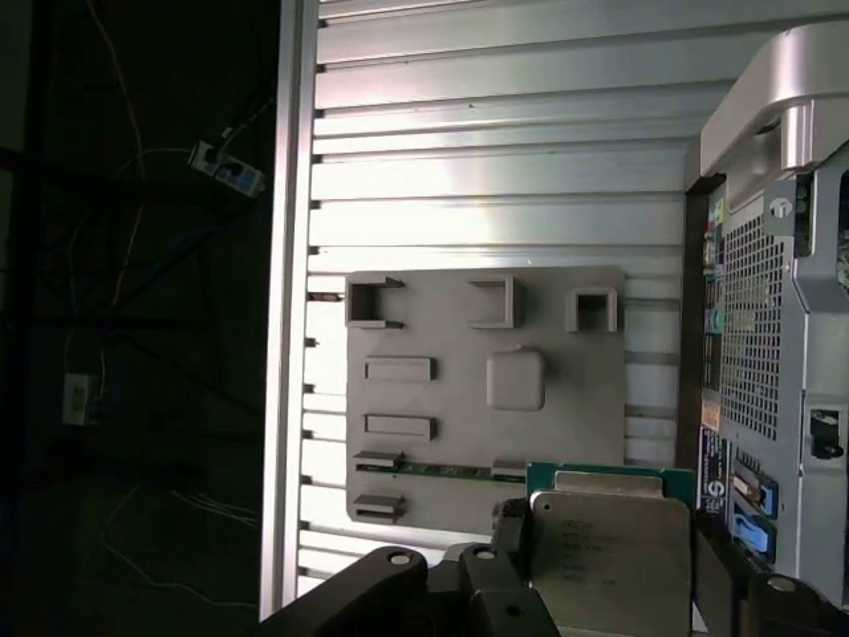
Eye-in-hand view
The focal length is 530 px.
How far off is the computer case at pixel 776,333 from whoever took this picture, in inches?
Approximately 9.4 inches.
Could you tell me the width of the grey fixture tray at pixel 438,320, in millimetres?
Approximately 215 millimetres.
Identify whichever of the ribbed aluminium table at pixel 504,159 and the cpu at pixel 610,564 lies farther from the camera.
The ribbed aluminium table.
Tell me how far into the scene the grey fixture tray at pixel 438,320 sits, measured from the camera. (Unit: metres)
Approximately 0.411 metres.
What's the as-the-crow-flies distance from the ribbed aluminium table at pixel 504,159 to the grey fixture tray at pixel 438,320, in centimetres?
Approximately 13.5 centimetres.
